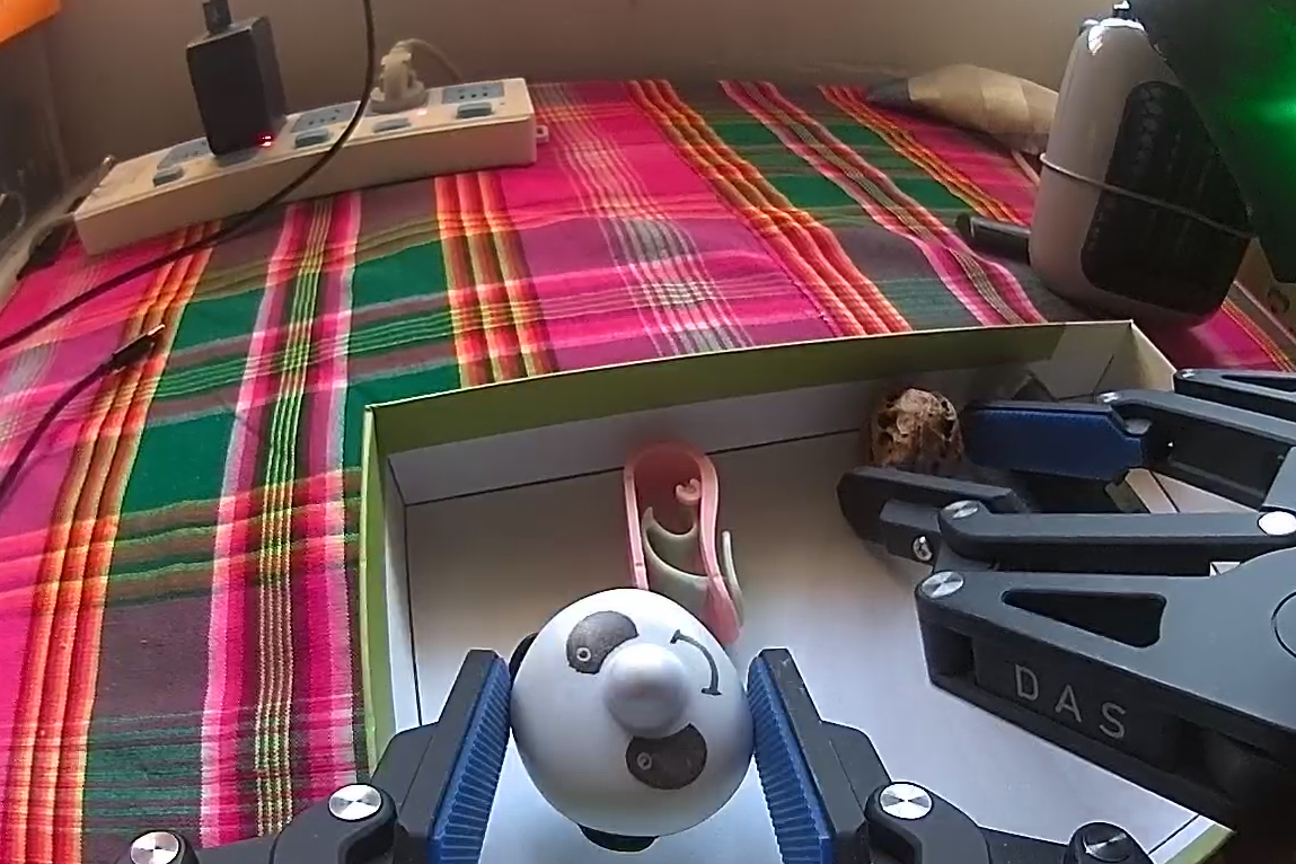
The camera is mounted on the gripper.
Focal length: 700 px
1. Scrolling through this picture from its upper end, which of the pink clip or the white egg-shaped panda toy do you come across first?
the pink clip
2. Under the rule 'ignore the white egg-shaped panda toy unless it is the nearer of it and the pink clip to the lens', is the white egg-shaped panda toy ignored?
no
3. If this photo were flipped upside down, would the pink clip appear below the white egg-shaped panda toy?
yes
